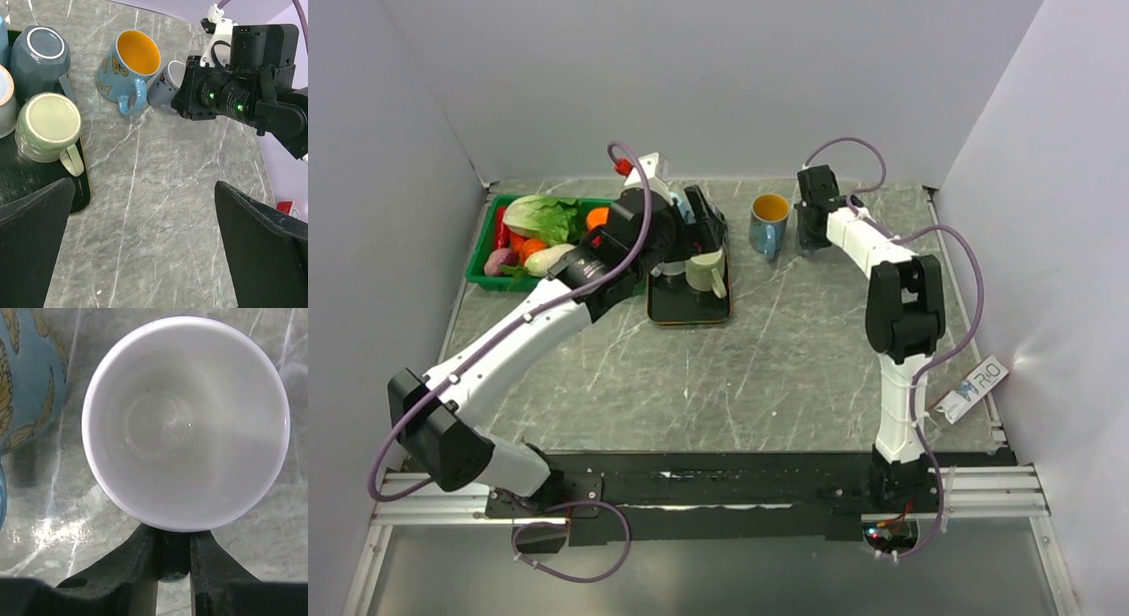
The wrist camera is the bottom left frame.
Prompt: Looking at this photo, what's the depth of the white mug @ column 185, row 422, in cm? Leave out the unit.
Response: 17.4

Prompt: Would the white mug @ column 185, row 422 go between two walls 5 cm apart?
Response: no

